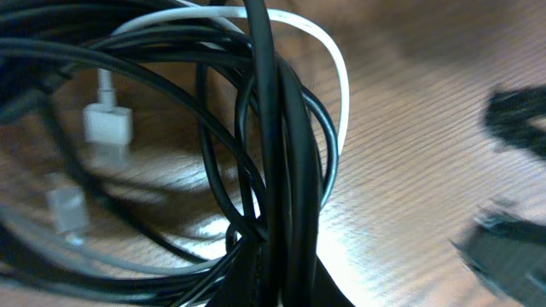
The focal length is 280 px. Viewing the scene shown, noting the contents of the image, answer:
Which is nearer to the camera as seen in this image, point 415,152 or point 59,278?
point 59,278

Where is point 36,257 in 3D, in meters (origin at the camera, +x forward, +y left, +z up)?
(0.110, 0.095, -0.041)

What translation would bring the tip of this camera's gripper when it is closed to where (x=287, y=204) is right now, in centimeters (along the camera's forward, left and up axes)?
(-2.3, -0.4, 2.1)

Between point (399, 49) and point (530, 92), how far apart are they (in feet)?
0.18

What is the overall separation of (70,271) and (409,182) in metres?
0.17

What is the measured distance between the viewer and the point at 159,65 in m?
0.11

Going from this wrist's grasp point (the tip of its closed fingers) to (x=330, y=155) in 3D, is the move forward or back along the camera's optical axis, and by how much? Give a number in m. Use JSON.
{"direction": "forward", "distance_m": 0.021}

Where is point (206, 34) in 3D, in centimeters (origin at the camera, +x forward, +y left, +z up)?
(9.4, 2.3, 4.1)

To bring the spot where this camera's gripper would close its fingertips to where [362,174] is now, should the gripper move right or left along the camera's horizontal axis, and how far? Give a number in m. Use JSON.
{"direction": "right", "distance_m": 0.047}

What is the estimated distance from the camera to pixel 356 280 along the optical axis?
0.545ft

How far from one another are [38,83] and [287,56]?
91 mm

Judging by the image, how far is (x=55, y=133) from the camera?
0.340 ft

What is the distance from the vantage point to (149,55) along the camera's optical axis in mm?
93

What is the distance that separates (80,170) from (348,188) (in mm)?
123

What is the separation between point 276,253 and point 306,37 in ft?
0.30

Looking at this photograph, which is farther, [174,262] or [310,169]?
[174,262]

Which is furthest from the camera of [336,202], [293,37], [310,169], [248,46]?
[336,202]

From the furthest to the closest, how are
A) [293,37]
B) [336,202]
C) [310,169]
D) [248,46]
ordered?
[336,202] > [293,37] > [248,46] > [310,169]

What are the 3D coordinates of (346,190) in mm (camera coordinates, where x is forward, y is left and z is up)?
(147, -38, -19)

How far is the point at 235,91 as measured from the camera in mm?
117

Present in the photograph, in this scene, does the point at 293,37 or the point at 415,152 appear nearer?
the point at 293,37

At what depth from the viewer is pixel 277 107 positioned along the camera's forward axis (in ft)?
0.24

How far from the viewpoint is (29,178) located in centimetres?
10.6

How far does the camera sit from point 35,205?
109 millimetres

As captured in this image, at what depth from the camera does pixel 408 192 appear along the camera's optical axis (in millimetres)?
158

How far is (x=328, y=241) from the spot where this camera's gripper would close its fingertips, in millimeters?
66
